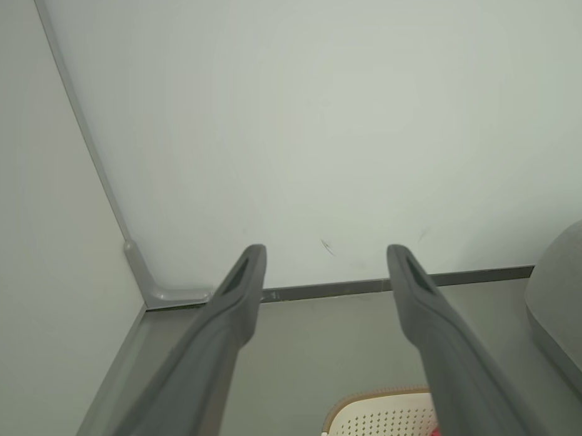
From the lens, pixel 501,105 is about 65.2 cm away.
Along the camera's viewing axis, pixel 214,163 is 76.0 cm out.
Between pixel 177,298 and pixel 199,130, the distance is 45.4 cm.
From the viewpoint of this photo, pixel 129,388 is 71.8 cm away.
Measured from the camera, the farther of pixel 199,130 and pixel 499,264 is pixel 499,264.
From where the picture was taken, pixel 177,298 is about 86.8 cm away.
